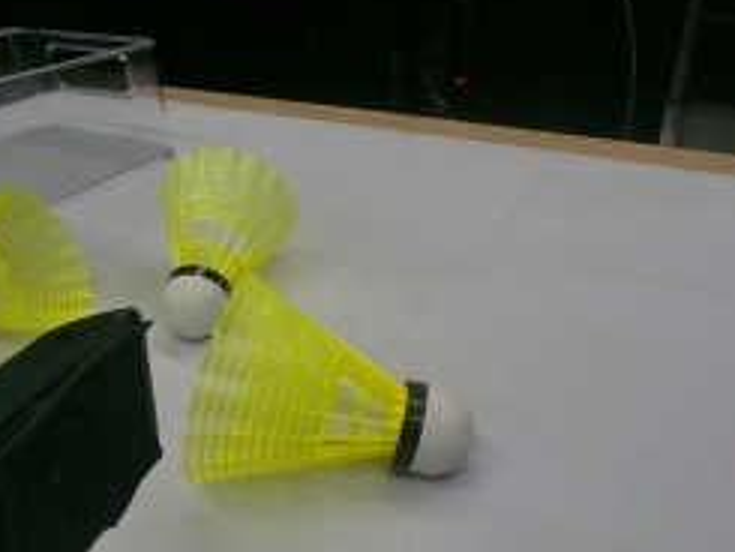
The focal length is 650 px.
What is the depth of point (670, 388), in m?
0.238
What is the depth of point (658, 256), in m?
0.322
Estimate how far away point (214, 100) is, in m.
0.599
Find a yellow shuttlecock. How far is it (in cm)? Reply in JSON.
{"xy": [223, 190], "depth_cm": 28.1}
